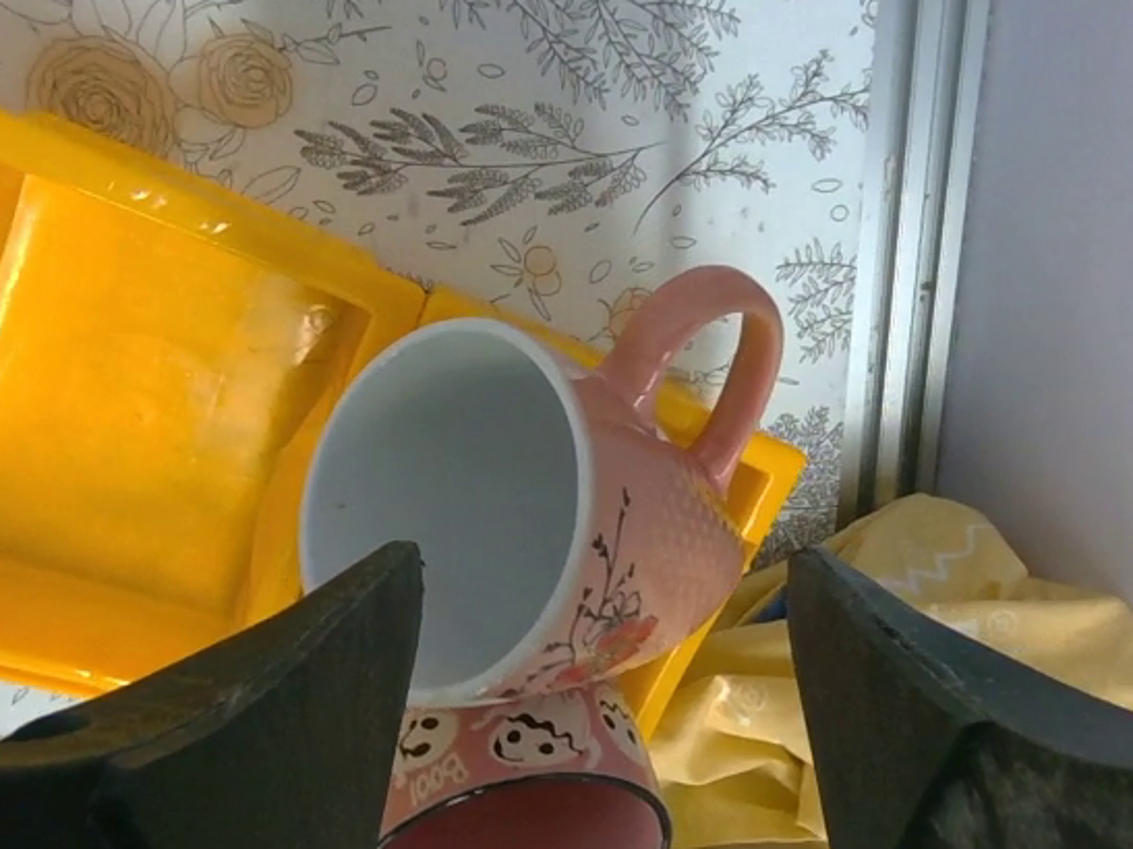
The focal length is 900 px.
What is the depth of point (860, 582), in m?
0.12
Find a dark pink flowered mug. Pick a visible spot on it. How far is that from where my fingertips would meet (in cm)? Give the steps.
Where the fingertips would meet: at (602, 557), depth ≈ 14.9 cm
Dark pink flowered mug: at (498, 458), depth ≈ 19.8 cm
Forward = object depth - fingertip depth = 19.8 - 14.9 = 4.9 cm
Right of the fingertips ≈ -2.3 cm
Down from the fingertips ≈ -1.6 cm
Straight-line distance = sqrt(forward^2 + right^2 + down^2) = sqrt(4.9^2 + (-2.3)^2 + (-1.6)^2) = 5.6 cm
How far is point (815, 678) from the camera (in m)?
0.13
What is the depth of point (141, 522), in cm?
30.2
